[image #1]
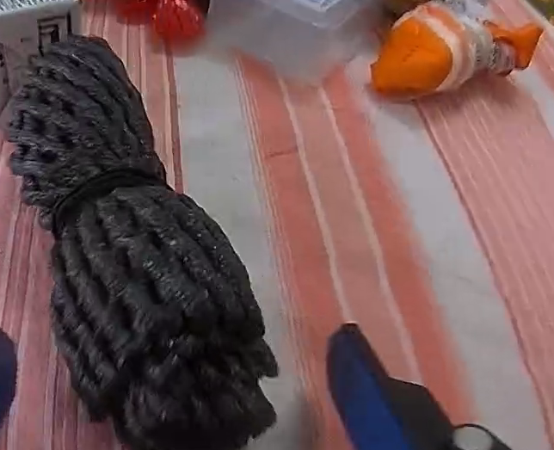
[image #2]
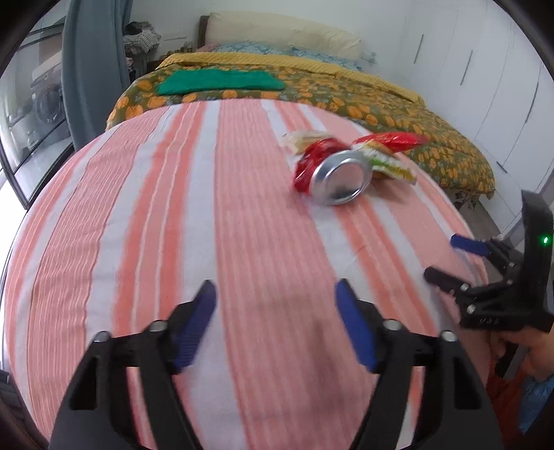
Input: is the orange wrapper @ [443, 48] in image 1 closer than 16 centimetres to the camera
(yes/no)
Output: No
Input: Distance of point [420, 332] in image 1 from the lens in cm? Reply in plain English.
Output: About 15.9 centimetres from the camera.
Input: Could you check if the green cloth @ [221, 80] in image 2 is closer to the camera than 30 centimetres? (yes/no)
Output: No
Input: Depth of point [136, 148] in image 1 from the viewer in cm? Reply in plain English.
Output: Its depth is about 13.4 centimetres.
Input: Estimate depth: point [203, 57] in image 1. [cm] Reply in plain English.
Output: It's roughly 21.9 centimetres from the lens.
